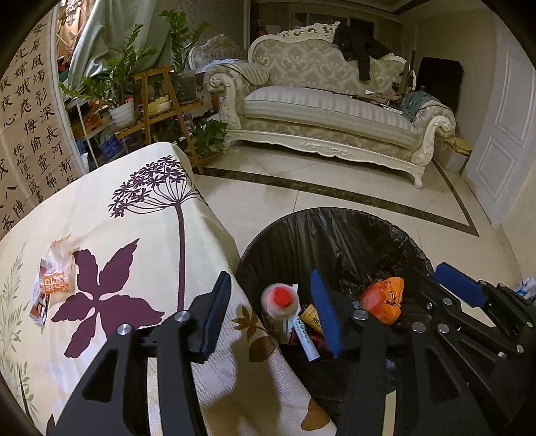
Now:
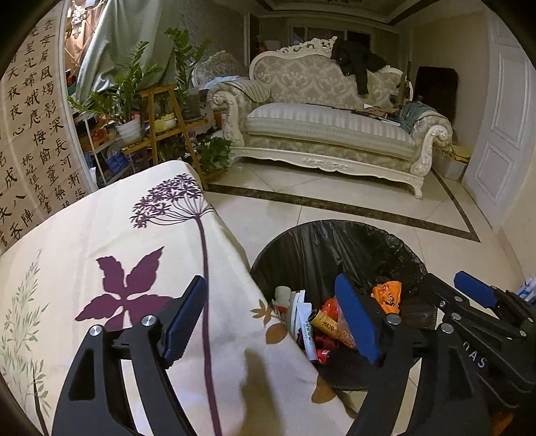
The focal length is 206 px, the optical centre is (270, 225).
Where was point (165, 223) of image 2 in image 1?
[143, 211]
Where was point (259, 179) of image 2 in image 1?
[255, 163]
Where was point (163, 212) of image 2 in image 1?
[142, 199]
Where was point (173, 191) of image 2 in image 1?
[154, 175]
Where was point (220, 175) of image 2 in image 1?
[216, 158]
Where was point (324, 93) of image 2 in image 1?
[325, 78]
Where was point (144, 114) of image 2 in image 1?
[138, 98]
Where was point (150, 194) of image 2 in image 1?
[131, 178]
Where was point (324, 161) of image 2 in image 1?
[323, 146]
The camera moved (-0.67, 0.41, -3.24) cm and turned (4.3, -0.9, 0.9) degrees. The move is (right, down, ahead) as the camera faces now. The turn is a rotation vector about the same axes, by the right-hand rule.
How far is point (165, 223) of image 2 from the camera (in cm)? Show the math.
Match in image 1: (143, 211)
Lens distortion: too large to triangulate
Depth ≈ 22.4 cm
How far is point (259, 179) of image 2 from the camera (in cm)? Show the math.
Match in image 1: (255, 163)
Lens distortion: small
With the camera's turn undone = (255, 163) rotated by (-4.3, 0.9, -0.9) degrees = (258, 180)
Disparity in x = 258 - 259 = -1 px, too small to triangulate
Depth ≈ 148.6 cm
